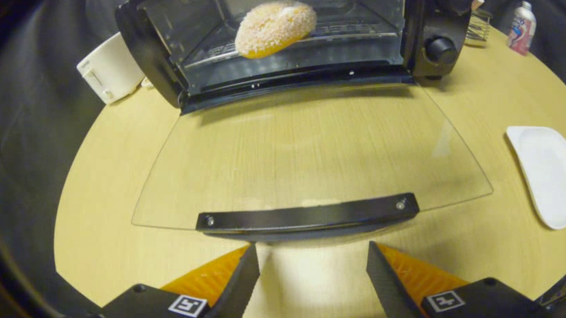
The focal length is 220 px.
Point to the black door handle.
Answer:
(308, 216)

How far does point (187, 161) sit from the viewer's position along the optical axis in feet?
0.775

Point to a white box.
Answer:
[108, 68]

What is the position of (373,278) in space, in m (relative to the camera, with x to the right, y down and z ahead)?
(0.055, 0.089, 0.117)

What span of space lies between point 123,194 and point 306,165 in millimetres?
237

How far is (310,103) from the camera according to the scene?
0.245 metres

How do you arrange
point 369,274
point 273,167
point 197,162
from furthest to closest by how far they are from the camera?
1. point 197,162
2. point 273,167
3. point 369,274

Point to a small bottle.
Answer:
(522,28)

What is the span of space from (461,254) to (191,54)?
1.160ft

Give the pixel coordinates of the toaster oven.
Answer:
(297, 23)

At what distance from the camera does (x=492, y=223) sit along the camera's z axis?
0.402 feet

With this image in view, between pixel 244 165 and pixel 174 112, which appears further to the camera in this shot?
pixel 174 112

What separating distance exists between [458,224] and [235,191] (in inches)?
7.78

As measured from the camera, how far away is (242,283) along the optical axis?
106mm

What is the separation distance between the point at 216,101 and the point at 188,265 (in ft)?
0.626

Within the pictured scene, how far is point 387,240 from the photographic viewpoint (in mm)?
146

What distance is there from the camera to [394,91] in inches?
9.12

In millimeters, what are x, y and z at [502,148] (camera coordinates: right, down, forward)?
(235, -16, 157)

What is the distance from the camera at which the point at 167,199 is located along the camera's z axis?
213mm

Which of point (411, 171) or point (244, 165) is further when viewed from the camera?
point (244, 165)

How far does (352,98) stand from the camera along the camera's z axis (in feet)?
0.777
